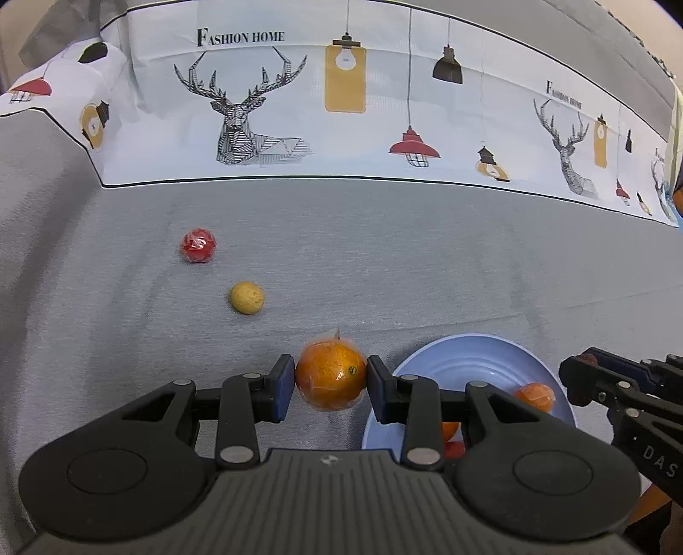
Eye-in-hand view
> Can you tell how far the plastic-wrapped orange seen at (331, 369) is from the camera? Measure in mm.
That's 137 millimeters.
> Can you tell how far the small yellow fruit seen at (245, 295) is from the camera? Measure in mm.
That's 245 millimeters.
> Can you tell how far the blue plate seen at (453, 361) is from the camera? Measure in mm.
That's 241 millimeters.
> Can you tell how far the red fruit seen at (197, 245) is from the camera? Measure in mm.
That's 260 millimeters.
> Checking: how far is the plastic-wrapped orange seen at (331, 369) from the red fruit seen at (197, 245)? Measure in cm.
They're about 18.5 centimeters apart.
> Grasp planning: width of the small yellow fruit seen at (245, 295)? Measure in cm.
Approximately 2.9 centimeters.
